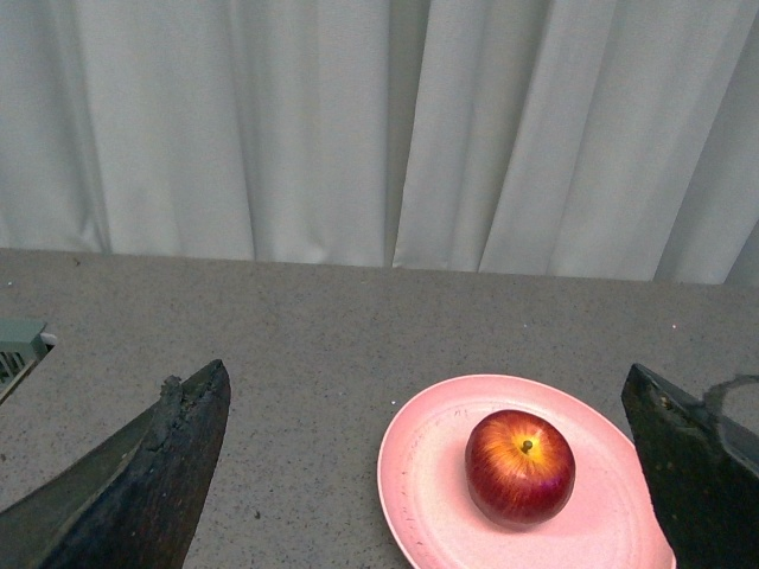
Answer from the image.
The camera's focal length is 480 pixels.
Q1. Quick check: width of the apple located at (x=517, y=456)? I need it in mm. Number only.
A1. 78

